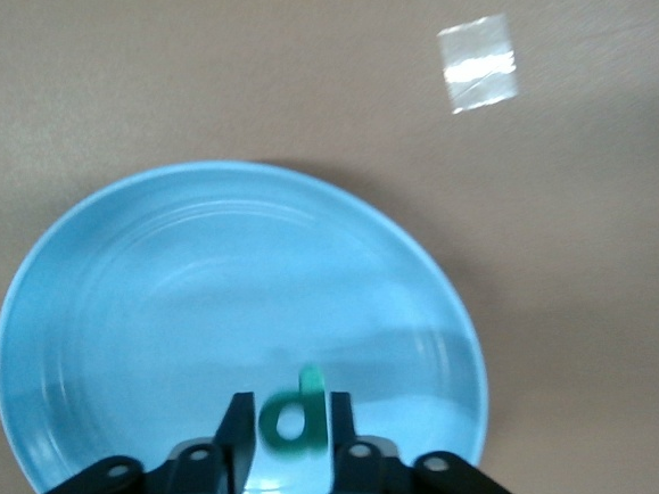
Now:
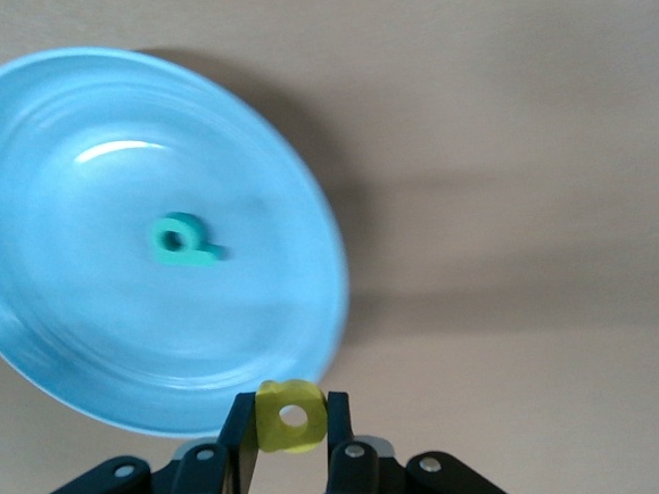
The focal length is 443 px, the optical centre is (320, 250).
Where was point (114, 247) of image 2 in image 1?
[199, 371]
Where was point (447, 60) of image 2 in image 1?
[586, 178]
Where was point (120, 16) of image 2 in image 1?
[239, 128]
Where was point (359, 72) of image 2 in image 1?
[493, 188]
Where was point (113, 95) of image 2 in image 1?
[227, 208]
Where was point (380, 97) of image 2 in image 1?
[514, 213]
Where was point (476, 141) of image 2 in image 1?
[613, 258]
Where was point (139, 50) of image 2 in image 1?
[255, 162]
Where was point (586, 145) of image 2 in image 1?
out of view
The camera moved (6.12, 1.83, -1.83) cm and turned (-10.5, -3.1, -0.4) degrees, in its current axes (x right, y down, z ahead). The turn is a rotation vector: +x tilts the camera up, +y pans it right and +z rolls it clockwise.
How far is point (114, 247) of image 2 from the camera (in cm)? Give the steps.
In image 1: (199, 371)
Lens distortion: small
With the camera's turn undone = (199, 371) rotated by (10.5, 3.1, 0.4) degrees = (227, 285)
Shift in x = 227 - 114 = 113 px
Pixels from centre = 227 - 320 = -93 px
Depth = (focal length * move right - pixels from centre * move ahead) / shift = (443 * 6.12 - (-93) * (-1.83)) / 113 = (2711.16 - 170.19) / 113 = 2540.97 / 113 = 22.5 cm
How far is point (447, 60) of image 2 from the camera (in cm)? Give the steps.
In image 1: (586, 178)
Lens distortion: small
With the camera's turn undone = (586, 178) rotated by (10.5, 3.1, 0.4) degrees = (635, 89)
Shift in x = 635 - 447 = 188 px
Pixels from centre = 635 - 320 = 315 px
Depth = (focal length * move right - pixels from centre * move ahead) / shift = (443 * 6.12 - 315 * (-1.83)) / 188 = (2711.16 - (-576.45)) / 188 = 3287.61 / 188 = 17.5 cm
